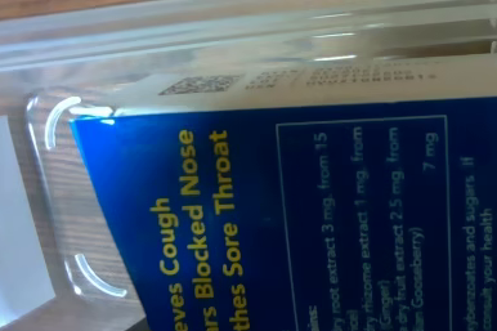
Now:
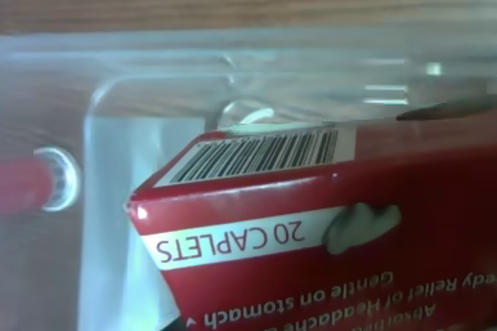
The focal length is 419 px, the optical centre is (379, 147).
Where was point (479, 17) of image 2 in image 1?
out of view
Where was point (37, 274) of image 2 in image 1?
out of view
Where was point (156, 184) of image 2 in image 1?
on the gripper
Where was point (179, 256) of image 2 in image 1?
moved
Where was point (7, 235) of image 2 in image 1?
out of view
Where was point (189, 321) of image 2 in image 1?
on the gripper
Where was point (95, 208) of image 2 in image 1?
out of view
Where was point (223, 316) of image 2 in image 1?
on the gripper
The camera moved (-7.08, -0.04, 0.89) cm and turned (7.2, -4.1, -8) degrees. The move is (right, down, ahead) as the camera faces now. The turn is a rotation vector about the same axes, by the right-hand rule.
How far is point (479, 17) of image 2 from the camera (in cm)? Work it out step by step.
In image 1: out of view, so can't triangulate
Depth by eye: about 17.2 cm
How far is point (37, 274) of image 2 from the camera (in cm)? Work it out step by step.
In image 1: out of view, so can't triangulate
Depth by eye: about 24.0 cm
